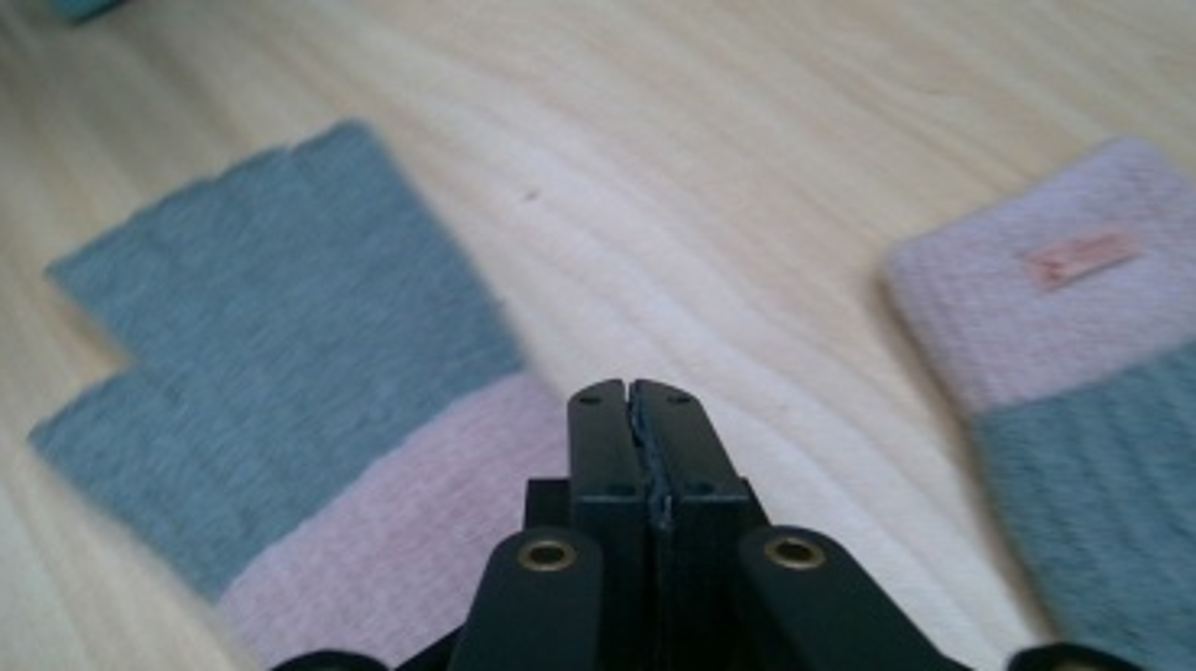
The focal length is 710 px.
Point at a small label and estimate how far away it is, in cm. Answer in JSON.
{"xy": [1097, 251], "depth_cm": 17.4}
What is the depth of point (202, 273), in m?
0.181
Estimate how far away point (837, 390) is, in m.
0.175
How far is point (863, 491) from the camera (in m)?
0.165
